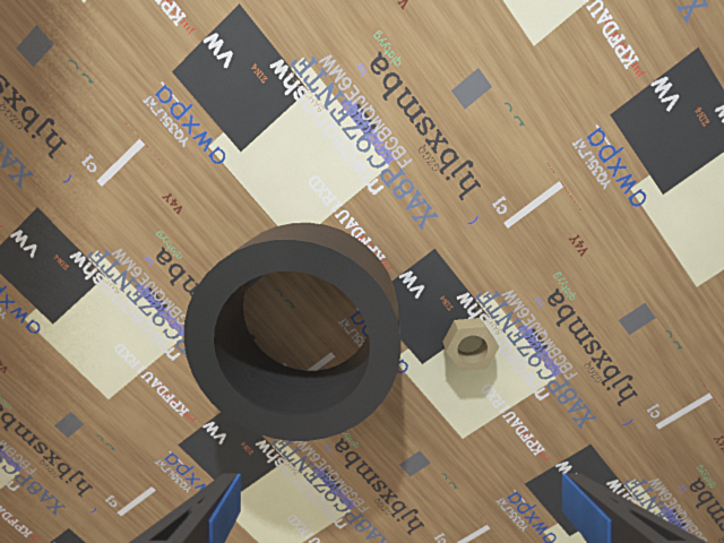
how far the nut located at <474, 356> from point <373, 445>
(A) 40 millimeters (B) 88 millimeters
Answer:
(B)
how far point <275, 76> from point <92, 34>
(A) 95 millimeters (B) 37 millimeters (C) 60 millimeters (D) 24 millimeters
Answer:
(A)
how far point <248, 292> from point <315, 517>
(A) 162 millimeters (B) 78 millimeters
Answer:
(A)
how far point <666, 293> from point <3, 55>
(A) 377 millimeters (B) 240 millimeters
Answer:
(A)
